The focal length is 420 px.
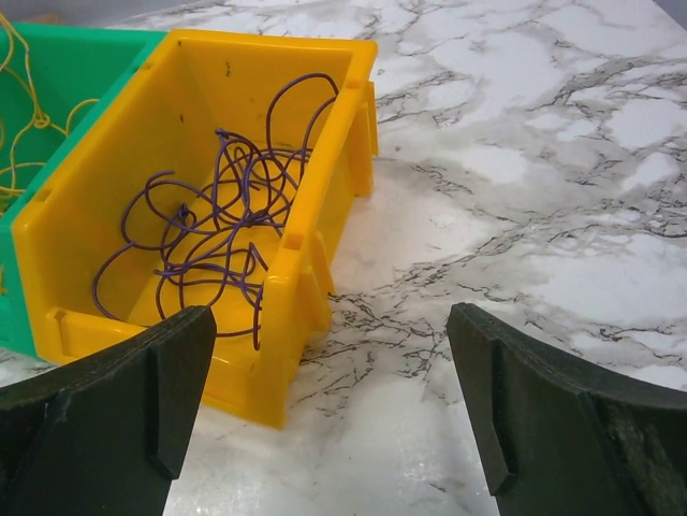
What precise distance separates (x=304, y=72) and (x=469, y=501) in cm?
21.2

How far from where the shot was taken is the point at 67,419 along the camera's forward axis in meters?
0.072

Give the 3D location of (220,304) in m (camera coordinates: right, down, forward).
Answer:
(-0.067, 0.024, 0.223)

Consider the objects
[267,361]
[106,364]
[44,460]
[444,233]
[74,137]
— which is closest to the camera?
[44,460]

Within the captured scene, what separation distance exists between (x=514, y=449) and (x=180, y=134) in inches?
9.07

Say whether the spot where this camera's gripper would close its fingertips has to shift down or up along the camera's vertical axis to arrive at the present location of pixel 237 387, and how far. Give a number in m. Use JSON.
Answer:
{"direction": "down", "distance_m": 0.030}

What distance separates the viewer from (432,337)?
0.206 metres

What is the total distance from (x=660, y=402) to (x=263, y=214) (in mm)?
203

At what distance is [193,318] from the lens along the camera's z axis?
0.130 m

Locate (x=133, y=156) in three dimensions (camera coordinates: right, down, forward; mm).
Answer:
(-107, -52, 211)

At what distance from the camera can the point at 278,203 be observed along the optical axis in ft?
0.842

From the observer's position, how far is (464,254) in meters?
0.228

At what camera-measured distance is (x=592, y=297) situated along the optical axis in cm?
20.7

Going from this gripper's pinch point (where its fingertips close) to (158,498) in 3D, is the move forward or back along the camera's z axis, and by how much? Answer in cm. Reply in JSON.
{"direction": "back", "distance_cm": 4.4}

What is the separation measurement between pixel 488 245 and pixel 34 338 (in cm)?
22.5

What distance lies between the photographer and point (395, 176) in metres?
0.263

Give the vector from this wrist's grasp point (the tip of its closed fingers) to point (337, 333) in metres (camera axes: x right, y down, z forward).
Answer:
(0.002, 0.017, 0.064)

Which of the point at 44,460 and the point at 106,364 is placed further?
the point at 106,364

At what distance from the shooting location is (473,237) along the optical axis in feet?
0.765

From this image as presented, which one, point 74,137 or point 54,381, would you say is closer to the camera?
point 54,381

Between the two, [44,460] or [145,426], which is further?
[145,426]

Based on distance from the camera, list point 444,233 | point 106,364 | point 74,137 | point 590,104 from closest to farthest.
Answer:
point 106,364
point 74,137
point 444,233
point 590,104

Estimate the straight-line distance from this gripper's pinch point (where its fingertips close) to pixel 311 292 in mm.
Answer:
18

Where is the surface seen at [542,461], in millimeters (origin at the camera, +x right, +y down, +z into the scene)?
(38, 39, 82)

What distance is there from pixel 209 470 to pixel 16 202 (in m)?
0.142

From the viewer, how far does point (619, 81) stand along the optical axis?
28.5 cm

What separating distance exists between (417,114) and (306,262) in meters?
0.182
